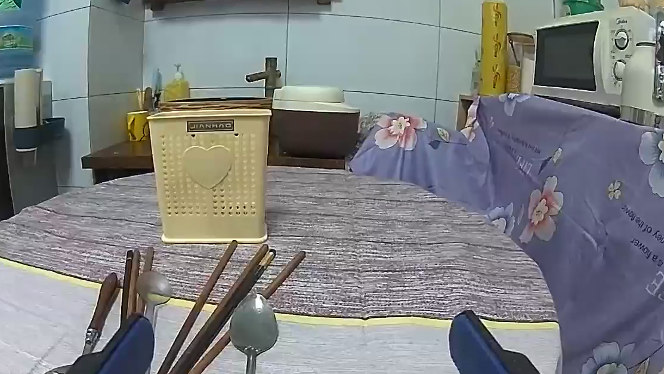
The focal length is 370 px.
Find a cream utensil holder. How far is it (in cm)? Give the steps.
Location: (209, 157)
Endpoints: (155, 176), (265, 176)
Apparent span = 265 - 155 = 110 px
Actual span ≈ 13.2 cm
Depth = focal length × actual span / apparent span = 370 × 13.2 / 110 = 44.4 cm
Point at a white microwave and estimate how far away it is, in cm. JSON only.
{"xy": [583, 52], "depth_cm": 67.5}
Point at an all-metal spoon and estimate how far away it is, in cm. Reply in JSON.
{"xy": [252, 321], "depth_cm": 28.3}
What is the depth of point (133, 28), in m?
1.199
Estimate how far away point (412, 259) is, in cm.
40.8
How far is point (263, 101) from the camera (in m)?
1.054
